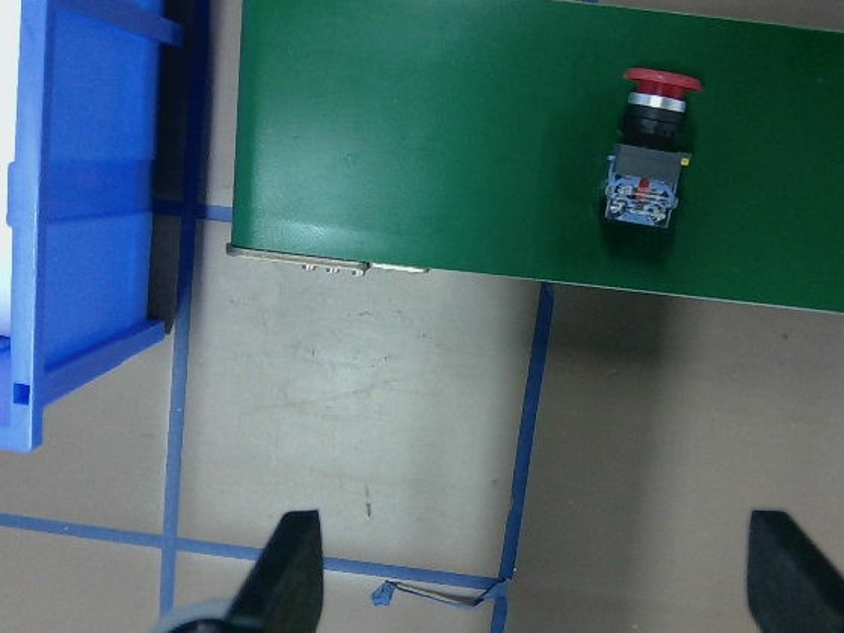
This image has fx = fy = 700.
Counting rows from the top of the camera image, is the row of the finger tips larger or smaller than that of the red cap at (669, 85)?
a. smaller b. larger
b. larger
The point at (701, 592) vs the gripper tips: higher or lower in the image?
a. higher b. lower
b. lower
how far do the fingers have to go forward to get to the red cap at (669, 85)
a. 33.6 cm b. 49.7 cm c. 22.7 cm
c. 22.7 cm
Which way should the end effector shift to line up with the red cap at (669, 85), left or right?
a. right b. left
a. right
